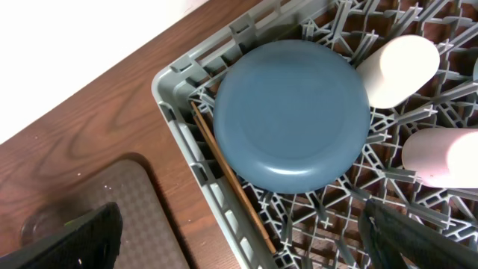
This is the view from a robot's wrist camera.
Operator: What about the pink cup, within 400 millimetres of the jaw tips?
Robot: Yes
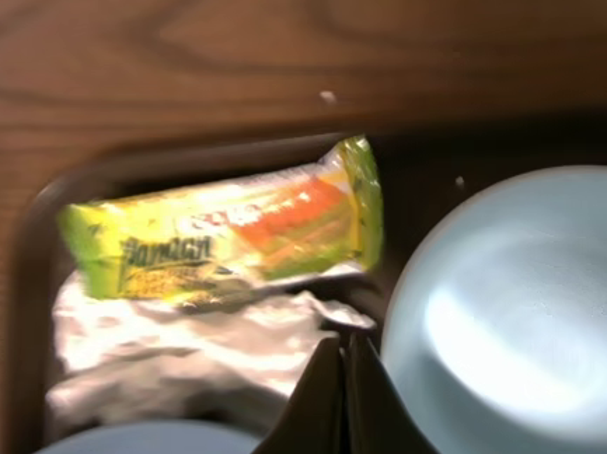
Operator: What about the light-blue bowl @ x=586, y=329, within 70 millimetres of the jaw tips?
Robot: No
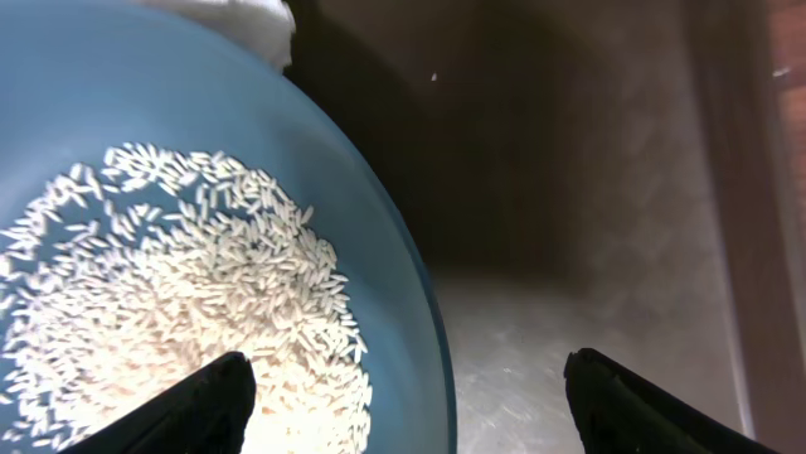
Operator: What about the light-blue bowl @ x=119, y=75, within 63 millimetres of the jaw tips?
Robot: No
